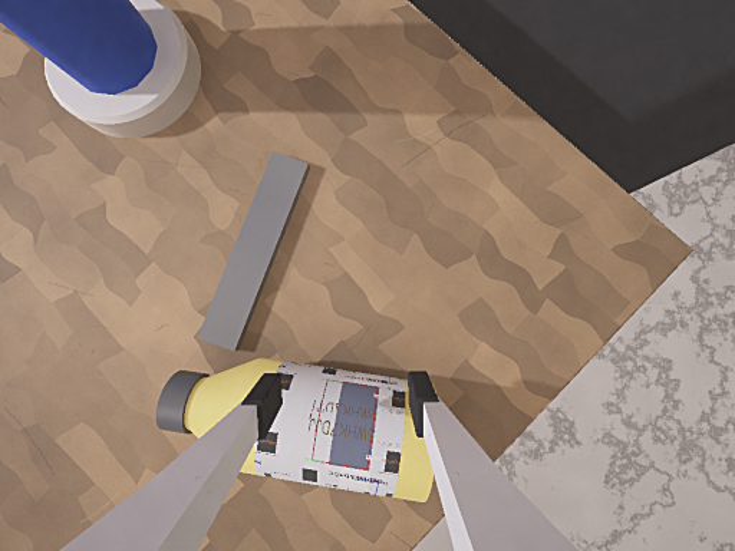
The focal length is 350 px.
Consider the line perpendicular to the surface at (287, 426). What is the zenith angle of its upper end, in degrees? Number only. 9
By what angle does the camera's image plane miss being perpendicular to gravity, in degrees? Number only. 7
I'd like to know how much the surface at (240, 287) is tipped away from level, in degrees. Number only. 0
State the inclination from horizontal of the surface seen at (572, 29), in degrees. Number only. 90
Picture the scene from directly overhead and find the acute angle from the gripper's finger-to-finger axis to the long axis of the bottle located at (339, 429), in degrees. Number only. 9
